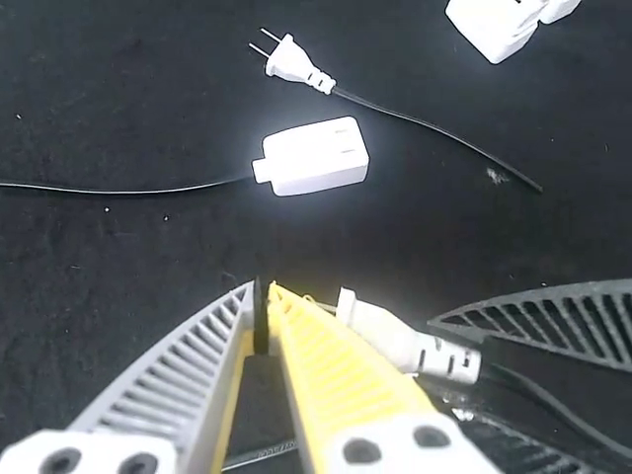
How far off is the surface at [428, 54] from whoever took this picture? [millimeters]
Roughly 281 mm from the viewpoint.
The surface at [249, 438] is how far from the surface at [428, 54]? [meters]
I'd say 0.240 m.
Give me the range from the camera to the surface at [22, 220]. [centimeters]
Approximately 21.9 cm.
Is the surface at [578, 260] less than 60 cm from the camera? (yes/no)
Yes.
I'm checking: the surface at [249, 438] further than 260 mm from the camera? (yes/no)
No.
